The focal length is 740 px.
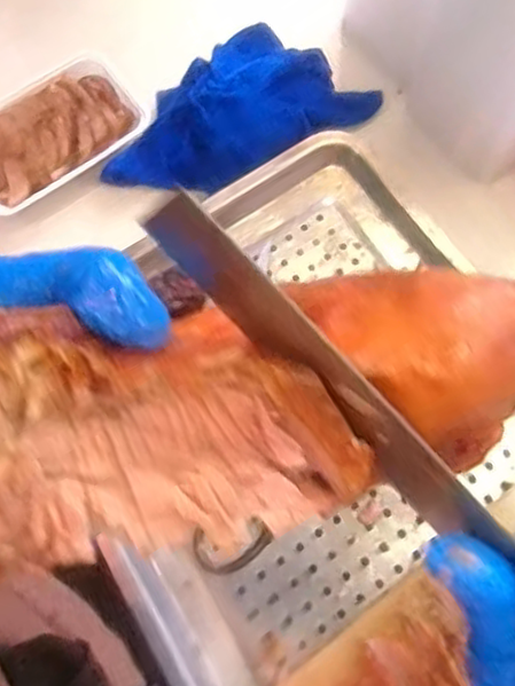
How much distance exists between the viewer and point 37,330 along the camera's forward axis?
9.15 inches

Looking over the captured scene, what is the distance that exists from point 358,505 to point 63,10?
1.874 ft

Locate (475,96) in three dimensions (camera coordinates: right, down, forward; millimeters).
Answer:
(181, -205, 587)

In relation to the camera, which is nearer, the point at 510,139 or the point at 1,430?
the point at 1,430

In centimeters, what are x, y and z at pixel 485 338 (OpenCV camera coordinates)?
(7.1, -0.3, 23.7)

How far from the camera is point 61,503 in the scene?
23.9 centimetres

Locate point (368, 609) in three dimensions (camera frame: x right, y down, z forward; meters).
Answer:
(0.073, 0.169, 0.536)

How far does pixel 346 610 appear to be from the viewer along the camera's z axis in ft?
1.771

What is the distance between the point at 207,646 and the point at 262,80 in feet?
1.417

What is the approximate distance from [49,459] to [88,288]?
5.5cm

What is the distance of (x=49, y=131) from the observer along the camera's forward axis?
2.090 ft

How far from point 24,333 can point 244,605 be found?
36.5 centimetres

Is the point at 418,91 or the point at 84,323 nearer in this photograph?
the point at 84,323

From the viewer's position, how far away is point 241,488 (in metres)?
0.254

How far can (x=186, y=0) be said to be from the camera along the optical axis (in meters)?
0.749

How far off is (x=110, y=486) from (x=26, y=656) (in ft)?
0.588

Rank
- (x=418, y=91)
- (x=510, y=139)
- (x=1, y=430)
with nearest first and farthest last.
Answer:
(x=1, y=430)
(x=510, y=139)
(x=418, y=91)

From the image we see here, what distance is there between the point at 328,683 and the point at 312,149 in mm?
380

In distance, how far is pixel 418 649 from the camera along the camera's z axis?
51.4 cm

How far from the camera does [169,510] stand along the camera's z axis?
0.816ft

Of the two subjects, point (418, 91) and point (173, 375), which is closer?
point (173, 375)

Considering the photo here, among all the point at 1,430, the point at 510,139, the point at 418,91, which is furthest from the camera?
the point at 418,91

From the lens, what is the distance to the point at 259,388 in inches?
9.69
